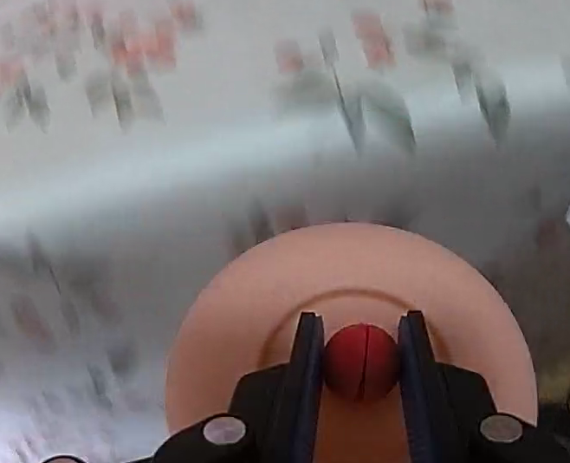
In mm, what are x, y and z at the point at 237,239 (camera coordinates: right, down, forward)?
(-17, 3, 187)

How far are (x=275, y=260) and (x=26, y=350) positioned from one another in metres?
0.14

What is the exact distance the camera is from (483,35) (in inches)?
7.62

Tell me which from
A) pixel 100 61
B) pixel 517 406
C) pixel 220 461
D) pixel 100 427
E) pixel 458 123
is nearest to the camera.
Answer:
pixel 220 461

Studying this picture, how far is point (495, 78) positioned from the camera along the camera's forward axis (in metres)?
0.18

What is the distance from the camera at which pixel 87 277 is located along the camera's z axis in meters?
0.18

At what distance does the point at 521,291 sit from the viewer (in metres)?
0.28

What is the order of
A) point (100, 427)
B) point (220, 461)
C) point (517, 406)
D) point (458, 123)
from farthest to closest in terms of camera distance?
1. point (100, 427)
2. point (458, 123)
3. point (517, 406)
4. point (220, 461)

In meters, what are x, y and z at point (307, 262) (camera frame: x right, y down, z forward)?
(0.006, 0.008, 0.136)

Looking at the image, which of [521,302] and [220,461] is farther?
[521,302]

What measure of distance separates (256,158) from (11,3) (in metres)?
0.21

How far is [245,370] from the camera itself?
13.3 centimetres

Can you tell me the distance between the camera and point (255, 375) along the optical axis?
10.2cm

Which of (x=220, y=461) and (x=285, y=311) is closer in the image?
(x=220, y=461)

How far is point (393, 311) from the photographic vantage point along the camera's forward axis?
129mm

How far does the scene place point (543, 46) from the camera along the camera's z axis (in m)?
0.19

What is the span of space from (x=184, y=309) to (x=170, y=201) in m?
0.06

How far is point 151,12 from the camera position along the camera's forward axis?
0.748 feet

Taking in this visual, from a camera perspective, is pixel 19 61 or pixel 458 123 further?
pixel 19 61

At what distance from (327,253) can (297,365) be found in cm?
4.1

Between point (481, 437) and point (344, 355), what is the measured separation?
0.04 m

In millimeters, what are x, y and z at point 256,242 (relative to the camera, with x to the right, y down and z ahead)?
(-10, 4, 189)

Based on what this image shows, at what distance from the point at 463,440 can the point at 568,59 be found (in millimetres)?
166
